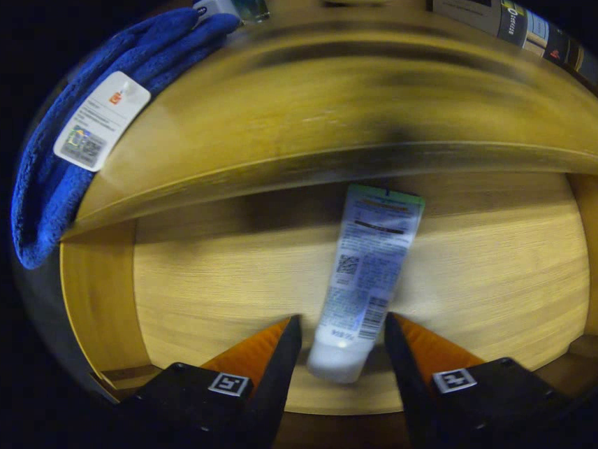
Need depth of the spot at (491, 210) from the camera. 5.1 inches
depth from camera for the tube located at (369, 280) 5.1 inches
Is the gap between the camera and the open drawer located at (504, 266) smaller than 2.2 inches? nope
Say the depth of the spot at (265, 273). 6.4 inches
If I'm looking through this camera, how far away is the spot at (367, 302)? 5.0 inches
If I drew a straight line from the open drawer located at (504, 266) to the tube located at (369, 280), how long would it be? 4.4 inches
Farther one, the spot at (248, 291) or the spot at (233, 379)? the spot at (248, 291)
